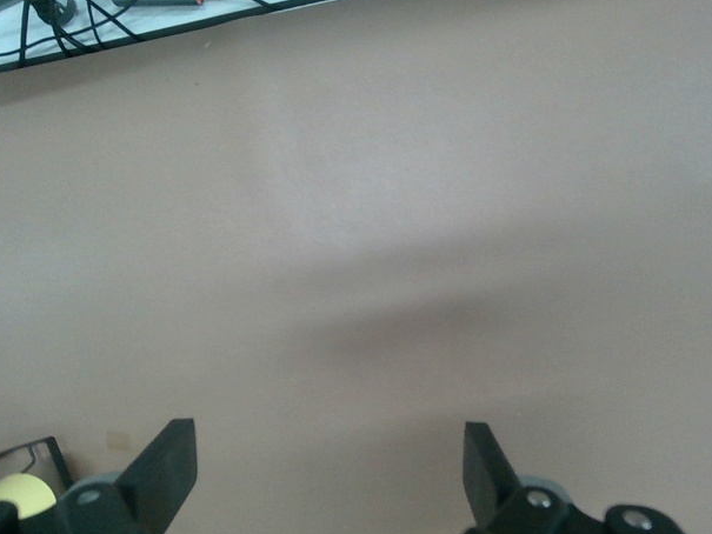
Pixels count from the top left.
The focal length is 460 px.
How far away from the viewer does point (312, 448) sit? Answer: 55.4 cm
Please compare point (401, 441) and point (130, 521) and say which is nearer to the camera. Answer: Point (130, 521)
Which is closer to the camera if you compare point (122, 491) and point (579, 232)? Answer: Point (122, 491)
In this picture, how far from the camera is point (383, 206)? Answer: 51.6 cm
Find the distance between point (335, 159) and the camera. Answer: 51.4 cm
